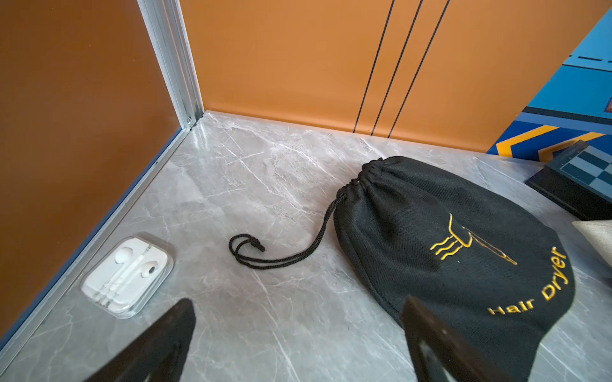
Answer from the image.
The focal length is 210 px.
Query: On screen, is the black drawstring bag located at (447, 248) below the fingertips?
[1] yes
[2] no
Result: 2
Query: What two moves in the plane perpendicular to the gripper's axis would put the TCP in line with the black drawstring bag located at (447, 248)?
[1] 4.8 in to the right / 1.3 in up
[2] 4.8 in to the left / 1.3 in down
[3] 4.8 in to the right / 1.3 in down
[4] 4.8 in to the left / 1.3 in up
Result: 3
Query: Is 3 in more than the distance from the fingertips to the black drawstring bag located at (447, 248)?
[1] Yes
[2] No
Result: 2
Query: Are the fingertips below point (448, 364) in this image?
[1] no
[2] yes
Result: 1
